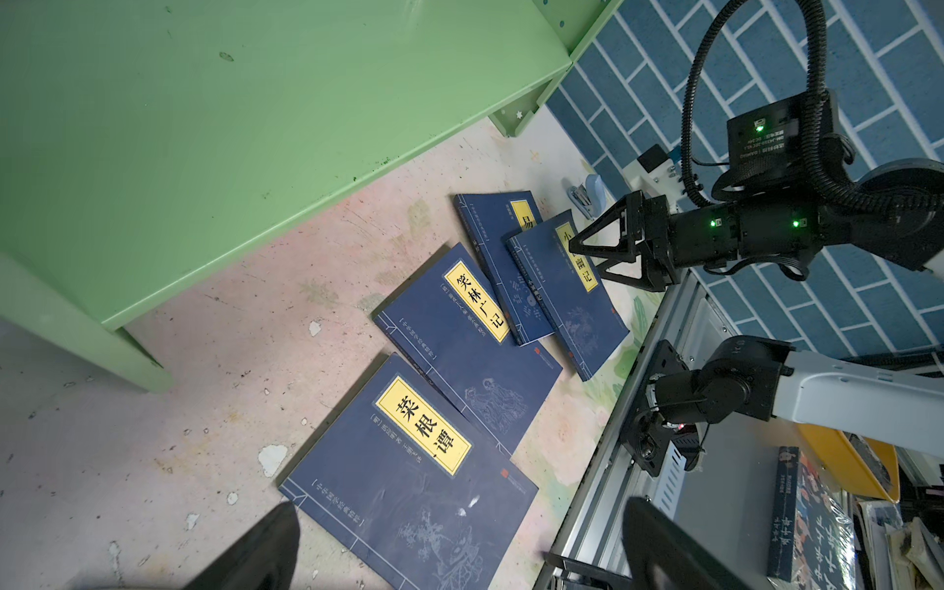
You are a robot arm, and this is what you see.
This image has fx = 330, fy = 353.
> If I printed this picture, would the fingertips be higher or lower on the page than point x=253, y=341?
Lower
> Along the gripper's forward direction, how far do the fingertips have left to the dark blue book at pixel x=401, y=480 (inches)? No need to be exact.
Roughly 5 inches
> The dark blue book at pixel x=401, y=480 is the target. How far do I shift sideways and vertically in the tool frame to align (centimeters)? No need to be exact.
5 centimeters to the left; 14 centimeters down
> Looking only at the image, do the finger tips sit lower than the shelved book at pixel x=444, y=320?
Yep
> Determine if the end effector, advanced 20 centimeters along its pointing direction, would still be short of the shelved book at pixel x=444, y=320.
Yep
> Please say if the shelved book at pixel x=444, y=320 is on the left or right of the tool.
Left
